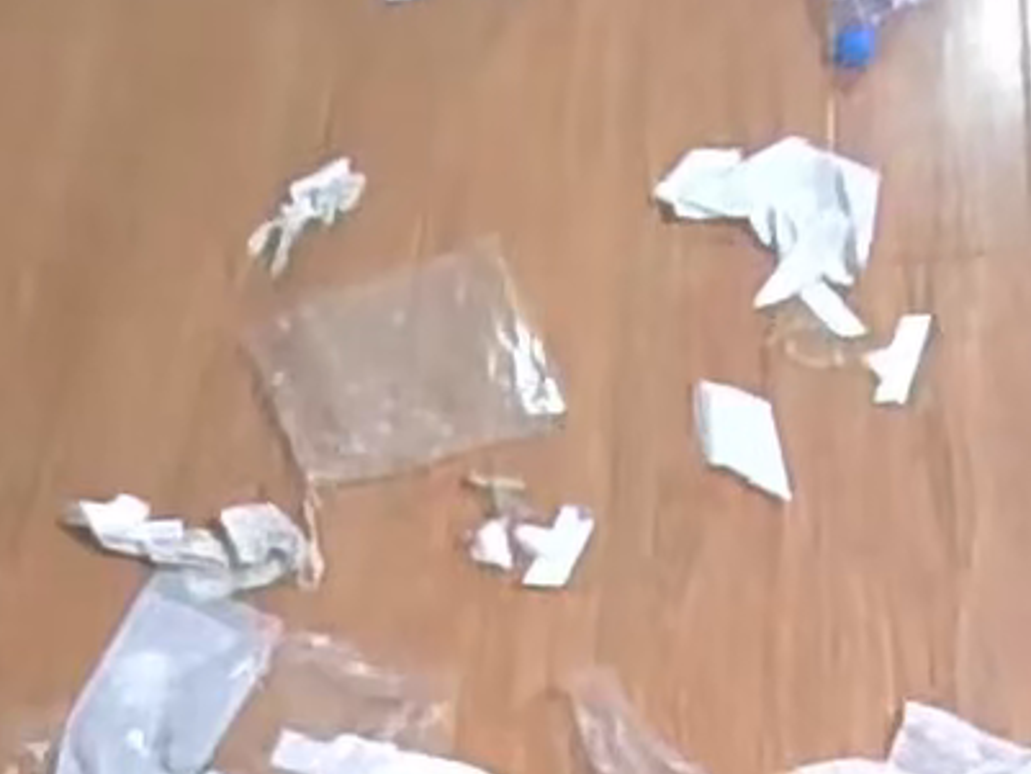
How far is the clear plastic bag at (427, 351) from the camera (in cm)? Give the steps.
Edges: (269, 412), (539, 331)
Actual span ≈ 21.1 cm
Span in the image = √((539 - 269)² + (412 - 331)²) = 282 px
Focal length ≈ 1850 px
Distance = focal length × actual span / span in the image = 1850 × 21.1 / 282 = 138.4 cm
